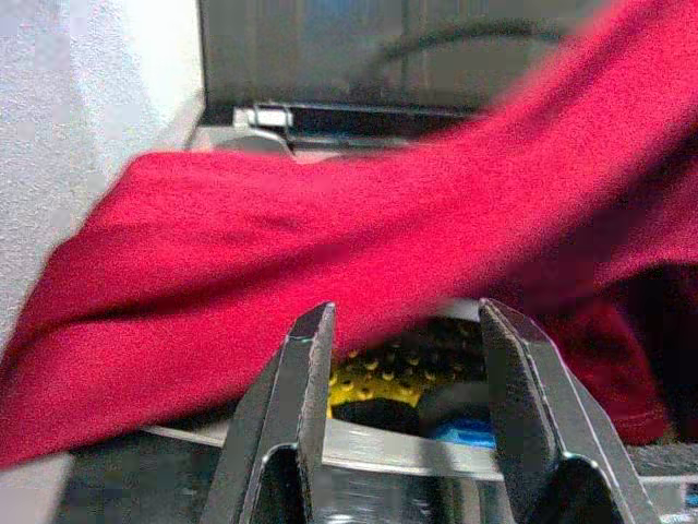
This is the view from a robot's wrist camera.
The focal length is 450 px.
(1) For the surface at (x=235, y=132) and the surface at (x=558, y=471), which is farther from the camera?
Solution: The surface at (x=235, y=132).
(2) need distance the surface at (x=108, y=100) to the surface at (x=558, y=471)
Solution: About 59.1 centimeters.
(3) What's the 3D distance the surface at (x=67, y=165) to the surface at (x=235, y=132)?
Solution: About 23.7 centimeters.
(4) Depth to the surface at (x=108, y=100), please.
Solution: About 51.4 centimeters.
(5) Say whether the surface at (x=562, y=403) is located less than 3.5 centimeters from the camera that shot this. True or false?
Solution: False.
